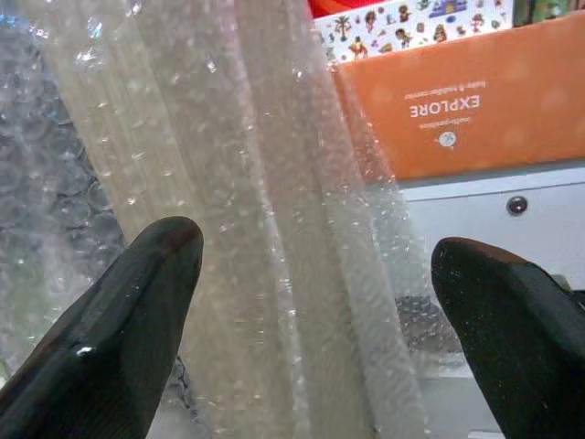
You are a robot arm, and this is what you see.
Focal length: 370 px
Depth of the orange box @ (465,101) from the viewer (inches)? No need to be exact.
15 inches
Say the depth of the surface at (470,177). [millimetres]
416 millimetres
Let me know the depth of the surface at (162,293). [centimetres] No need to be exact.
7 centimetres
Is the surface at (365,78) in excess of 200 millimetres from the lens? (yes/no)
yes
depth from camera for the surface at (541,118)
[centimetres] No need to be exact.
37 centimetres
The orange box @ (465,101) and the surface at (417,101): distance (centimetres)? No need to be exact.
5 centimetres
